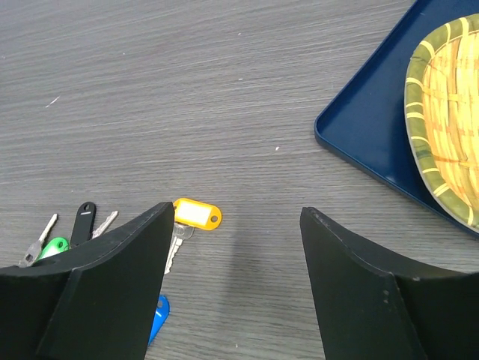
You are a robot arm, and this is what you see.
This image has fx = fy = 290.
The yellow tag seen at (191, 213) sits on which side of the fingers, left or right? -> From what I can see, left.
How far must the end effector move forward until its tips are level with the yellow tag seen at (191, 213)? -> Approx. 5.6 cm.
